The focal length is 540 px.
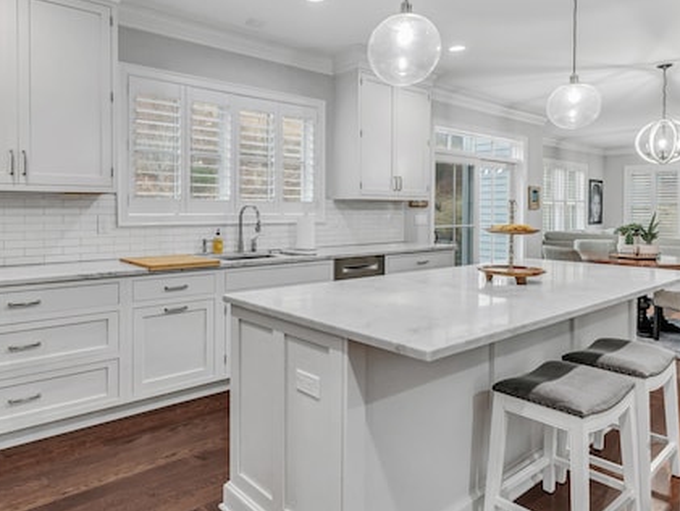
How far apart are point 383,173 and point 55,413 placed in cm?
317

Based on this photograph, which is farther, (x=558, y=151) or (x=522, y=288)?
(x=558, y=151)

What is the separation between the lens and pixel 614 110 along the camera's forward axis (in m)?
7.06

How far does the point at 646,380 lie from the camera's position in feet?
7.16

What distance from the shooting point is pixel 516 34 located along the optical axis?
423 centimetres

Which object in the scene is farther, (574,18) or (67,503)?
(574,18)

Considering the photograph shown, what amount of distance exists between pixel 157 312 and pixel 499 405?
2.02 meters

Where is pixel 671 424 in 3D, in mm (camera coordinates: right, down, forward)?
(1457, 742, 2506)

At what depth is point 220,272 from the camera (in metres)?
3.41

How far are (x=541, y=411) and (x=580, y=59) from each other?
4.04 m

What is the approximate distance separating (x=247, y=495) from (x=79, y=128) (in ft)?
7.19

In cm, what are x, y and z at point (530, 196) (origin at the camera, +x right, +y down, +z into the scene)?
(239, -75, 696)

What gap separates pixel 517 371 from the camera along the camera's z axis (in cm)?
233

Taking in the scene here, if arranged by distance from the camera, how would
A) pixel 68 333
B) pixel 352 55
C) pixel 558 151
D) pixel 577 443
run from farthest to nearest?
pixel 558 151 → pixel 352 55 → pixel 68 333 → pixel 577 443

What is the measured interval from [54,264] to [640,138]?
536cm

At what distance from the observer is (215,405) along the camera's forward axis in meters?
3.36

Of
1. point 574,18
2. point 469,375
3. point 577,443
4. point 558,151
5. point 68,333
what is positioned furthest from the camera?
point 558,151

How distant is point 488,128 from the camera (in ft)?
21.2

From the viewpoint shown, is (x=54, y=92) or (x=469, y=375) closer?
(x=469, y=375)

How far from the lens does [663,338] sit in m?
5.32

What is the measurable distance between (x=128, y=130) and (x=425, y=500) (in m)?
2.88

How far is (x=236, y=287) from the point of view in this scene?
3497mm

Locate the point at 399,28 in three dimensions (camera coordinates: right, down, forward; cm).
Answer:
(24, -94, 223)
